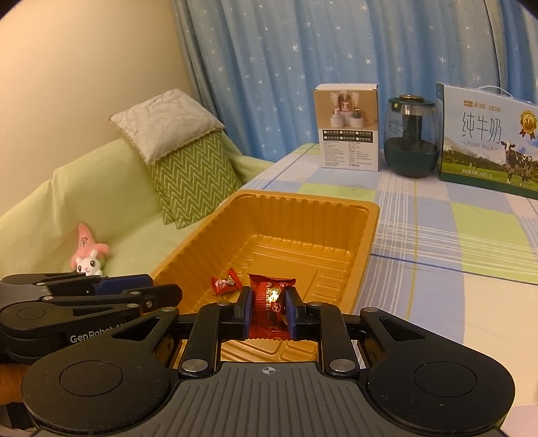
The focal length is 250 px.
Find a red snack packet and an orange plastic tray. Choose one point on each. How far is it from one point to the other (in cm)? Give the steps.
Red snack packet: pixel (230, 284), depth ~ 29.6 cm
Orange plastic tray: pixel (316, 240), depth ~ 34.6 cm
Difference in the image plane ~ 12.3 cm
Depth difference = 34.6 - 29.6 = 5.0 cm
Total distance = sqrt(difference in the image plane**2 + depth difference**2) = sqrt(12.3**2 + 5.0**2) = 13.3 cm
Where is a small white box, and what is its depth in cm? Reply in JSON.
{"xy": [346, 108], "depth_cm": 45.1}
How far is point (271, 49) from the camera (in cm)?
89.3
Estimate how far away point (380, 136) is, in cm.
47.8
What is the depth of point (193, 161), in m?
1.079
